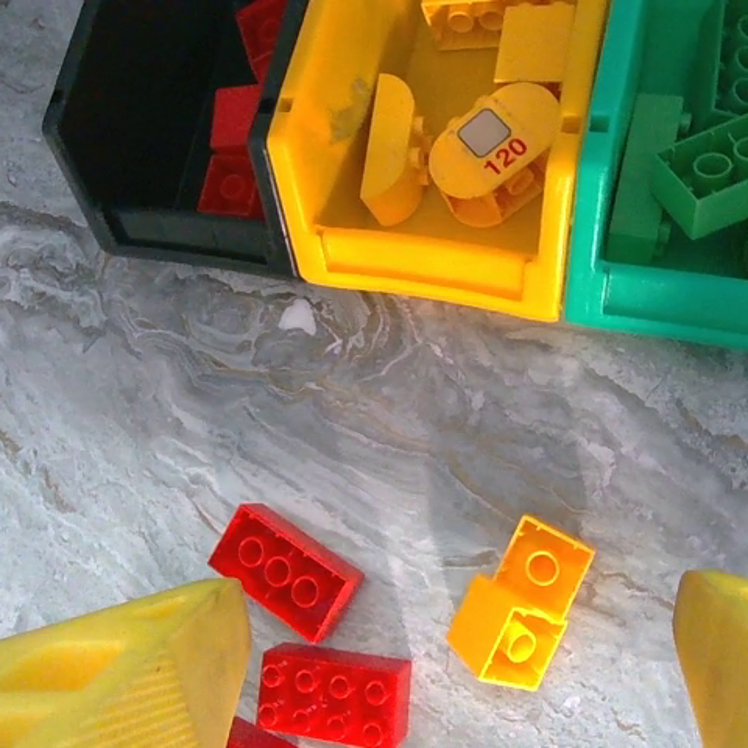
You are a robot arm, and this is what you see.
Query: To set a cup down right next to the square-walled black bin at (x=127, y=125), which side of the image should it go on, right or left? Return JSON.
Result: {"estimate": "left"}
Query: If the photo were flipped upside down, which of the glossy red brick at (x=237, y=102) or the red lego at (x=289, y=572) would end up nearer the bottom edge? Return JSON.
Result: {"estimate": "the glossy red brick"}
